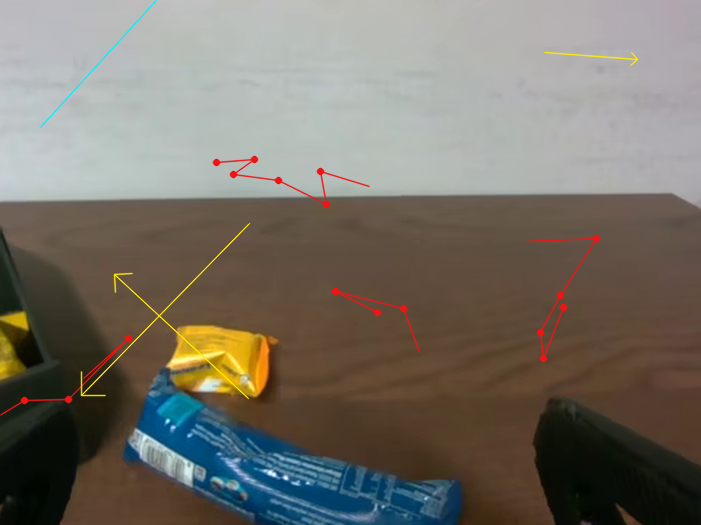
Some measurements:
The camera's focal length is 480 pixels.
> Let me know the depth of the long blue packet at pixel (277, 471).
226 mm
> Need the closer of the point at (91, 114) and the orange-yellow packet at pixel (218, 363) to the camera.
the orange-yellow packet at pixel (218, 363)
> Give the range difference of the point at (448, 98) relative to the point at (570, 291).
130 mm
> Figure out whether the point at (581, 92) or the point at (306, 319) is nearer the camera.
the point at (306, 319)
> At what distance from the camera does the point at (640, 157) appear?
648 mm
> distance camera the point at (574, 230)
561 mm
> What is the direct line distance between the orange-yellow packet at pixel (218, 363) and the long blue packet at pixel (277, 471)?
97 mm
